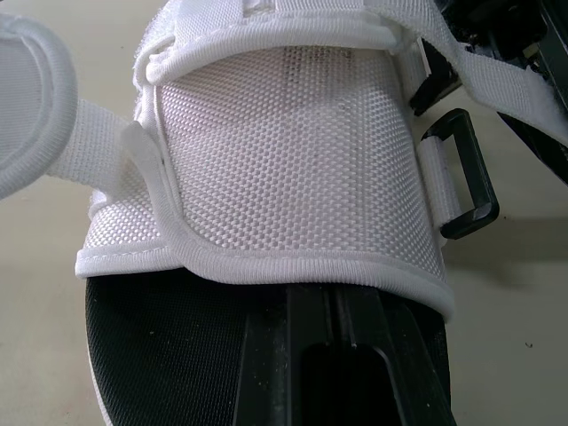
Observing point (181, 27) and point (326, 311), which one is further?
point (181, 27)

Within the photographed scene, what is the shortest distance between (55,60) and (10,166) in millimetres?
23

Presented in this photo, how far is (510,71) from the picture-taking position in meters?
0.094

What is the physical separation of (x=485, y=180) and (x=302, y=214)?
0.196 ft

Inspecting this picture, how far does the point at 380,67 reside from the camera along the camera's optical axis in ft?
0.294

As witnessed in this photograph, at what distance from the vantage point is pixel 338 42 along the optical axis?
0.078m

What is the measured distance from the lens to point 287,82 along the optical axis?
0.082 meters

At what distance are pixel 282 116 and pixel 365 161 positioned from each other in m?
0.022

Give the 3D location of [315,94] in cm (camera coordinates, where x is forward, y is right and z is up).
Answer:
(8.1, 0.7, 2.8)

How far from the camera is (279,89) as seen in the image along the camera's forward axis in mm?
82

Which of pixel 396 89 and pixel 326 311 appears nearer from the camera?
pixel 326 311

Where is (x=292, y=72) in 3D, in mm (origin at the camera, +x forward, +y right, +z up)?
(82, 2, 34)

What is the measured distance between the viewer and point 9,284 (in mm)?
121

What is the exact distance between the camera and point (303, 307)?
0.201 feet

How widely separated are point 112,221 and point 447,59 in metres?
0.095

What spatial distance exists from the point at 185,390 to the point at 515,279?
0.117 m

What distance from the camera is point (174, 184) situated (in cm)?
8.2

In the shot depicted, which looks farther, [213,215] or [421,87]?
[421,87]

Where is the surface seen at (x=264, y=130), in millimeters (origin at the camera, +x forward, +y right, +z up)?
(80, -5, 19)

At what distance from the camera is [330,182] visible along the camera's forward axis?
7.3 centimetres

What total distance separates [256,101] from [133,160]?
0.112 ft
